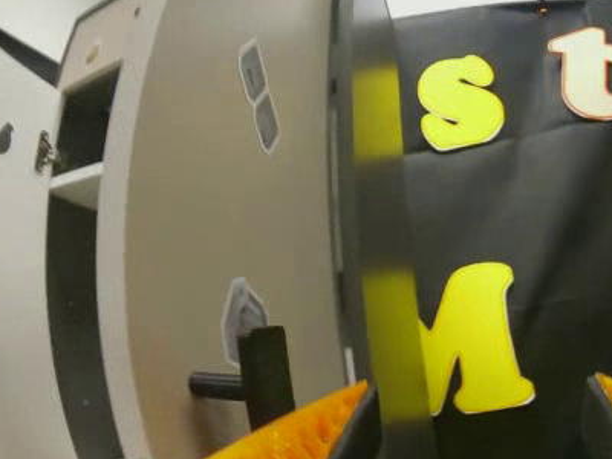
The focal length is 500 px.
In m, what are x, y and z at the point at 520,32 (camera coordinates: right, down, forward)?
(0.450, -0.501, 0.919)

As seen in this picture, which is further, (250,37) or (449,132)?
(449,132)

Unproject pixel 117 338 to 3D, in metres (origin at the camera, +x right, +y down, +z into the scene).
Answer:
(-0.061, 0.037, 0.139)

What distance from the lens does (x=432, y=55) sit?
925 mm

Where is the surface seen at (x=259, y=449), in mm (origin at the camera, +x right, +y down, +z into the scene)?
(-17, 63, 115)

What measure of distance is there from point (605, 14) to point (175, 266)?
4.111 feet

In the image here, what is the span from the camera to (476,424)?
2.456 feet

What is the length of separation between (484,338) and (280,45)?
65.9 cm

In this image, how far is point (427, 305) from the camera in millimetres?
794

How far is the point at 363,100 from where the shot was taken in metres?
0.399

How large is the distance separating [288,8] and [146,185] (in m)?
0.204

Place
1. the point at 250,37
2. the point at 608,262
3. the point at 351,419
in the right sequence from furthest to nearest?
1. the point at 608,262
2. the point at 250,37
3. the point at 351,419

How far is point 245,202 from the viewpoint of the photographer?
230mm

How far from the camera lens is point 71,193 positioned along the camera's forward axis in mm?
593

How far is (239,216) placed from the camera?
222 mm

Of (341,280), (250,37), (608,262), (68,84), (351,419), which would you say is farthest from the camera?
(608,262)

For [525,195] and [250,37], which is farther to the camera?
[525,195]

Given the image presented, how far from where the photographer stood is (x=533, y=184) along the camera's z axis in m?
0.818

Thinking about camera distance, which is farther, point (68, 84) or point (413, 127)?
point (413, 127)

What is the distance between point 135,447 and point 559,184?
0.868m

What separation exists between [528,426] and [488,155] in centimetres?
58.0

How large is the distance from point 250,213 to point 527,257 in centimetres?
68.6

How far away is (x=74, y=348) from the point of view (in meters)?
0.620
